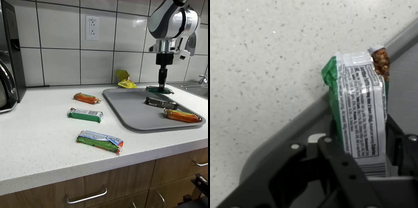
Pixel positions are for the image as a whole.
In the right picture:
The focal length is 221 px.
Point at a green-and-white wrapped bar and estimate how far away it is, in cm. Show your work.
Position in the image: (357, 86)
Endpoints: (331, 110), (386, 111)
Span in the image = sqrt((386 - 331)^2 + (111 - 110)^2) = 55 px
True span ≈ 3.7 cm
Depth = focal length * true span / span in the image = 221 * 3.7 / 55 = 14.9 cm
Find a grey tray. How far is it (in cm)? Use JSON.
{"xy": [408, 98], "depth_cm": 21.2}
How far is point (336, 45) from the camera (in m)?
0.199
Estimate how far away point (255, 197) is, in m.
0.083
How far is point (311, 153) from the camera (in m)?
0.122
